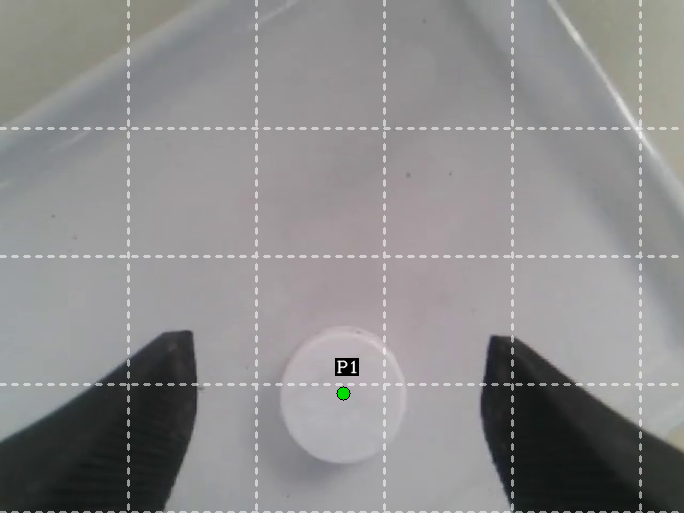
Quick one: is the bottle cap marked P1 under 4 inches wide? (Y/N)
Y
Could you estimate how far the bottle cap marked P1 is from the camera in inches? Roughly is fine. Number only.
6
